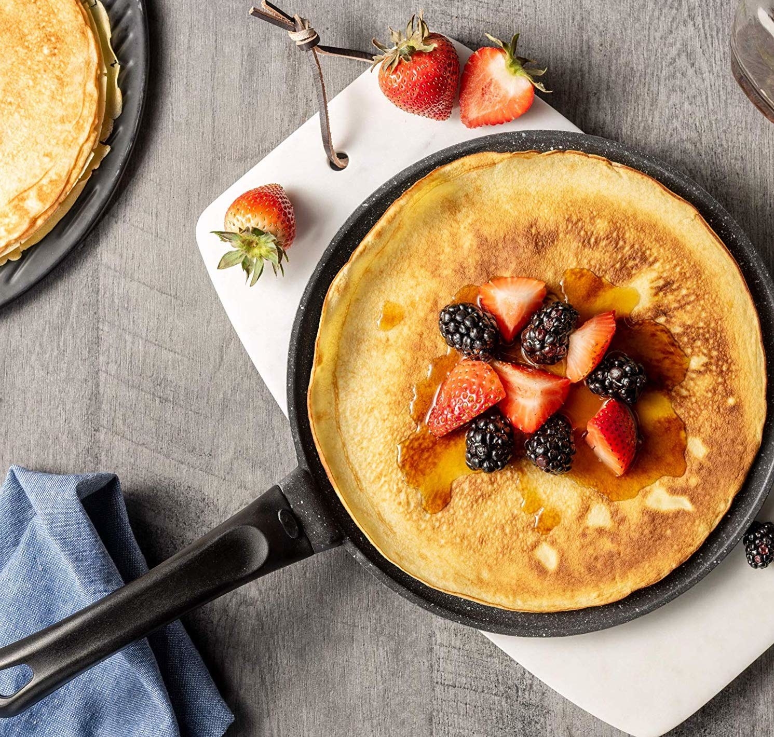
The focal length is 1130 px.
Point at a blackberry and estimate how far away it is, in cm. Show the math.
Pixel: (548, 333)
Opposite edges: (532, 362), (567, 302)
Apparent size = √((567 - 532)² + (362 - 302)²) = 69 px
Real size ≈ 3.1 cm
Distance from the camera = focal length · real size / apparent size = 1130 · 3.1 / 69 = 50.8 cm
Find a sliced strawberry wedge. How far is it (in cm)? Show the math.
Pixel: (529, 395)
Opposite edges: (492, 365), (555, 411)
Apparent size = √((555 - 492)² + (411 - 365)²) = 78 px
Real size ≈ 3.5 cm
Distance from the camera = focal length · real size / apparent size = 1130 · 3.5 / 78 = 50.7 cm
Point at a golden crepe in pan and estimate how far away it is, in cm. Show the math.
Pixel: (543, 248)
Opposite edges: (534, 155), (540, 610)
Apparent size = √((540 - 534)² + (610 - 155)²) = 455 px
Real size ≈ 21.4 cm
Distance from the camera = focal length · real size / apparent size = 1130 · 21.4 / 455 = 53.1 cm
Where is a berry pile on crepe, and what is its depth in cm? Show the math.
Pixel: (532, 380)
Opposite edges: (438, 324), (636, 437)
Apparent size = √((636 - 438)² + (437 - 324)²) = 228 px
Real size ≈ 10.3 cm
Distance from the camera = focal length · real size / apparent size = 1130 · 10.3 / 228 = 51.0 cm
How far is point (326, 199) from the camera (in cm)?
57.3
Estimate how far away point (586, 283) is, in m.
0.53
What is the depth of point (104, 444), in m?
0.63
